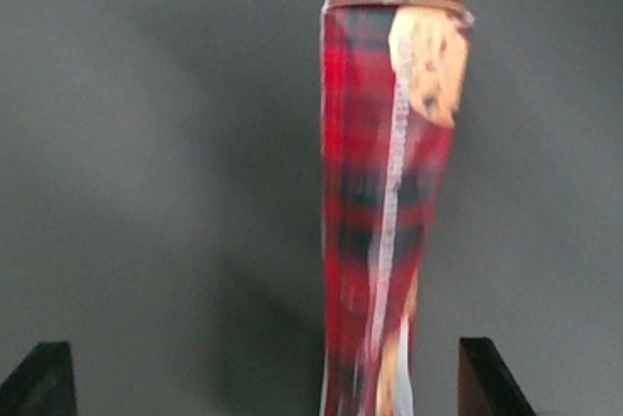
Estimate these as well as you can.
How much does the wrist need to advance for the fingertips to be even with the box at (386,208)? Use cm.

3.8 cm

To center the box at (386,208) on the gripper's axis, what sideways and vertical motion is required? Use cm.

3.6 cm to the right; 2.3 cm up

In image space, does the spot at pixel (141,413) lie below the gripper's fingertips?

yes

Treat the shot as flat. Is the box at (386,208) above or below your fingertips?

above

